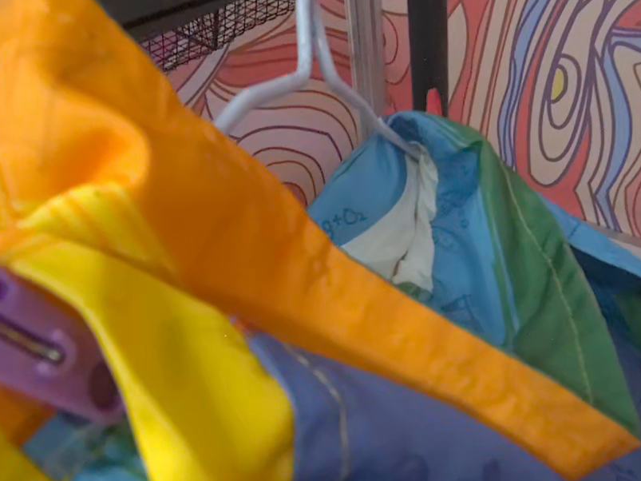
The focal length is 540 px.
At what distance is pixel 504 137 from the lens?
72.0cm

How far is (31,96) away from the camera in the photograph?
0.072 m

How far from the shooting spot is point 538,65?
0.650 m

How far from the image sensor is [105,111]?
73 mm

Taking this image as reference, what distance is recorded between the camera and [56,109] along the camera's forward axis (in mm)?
72

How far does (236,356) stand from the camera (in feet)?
0.217

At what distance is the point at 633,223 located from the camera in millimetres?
640

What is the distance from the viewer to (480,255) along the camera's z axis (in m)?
0.172

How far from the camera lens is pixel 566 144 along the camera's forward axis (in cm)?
66.2
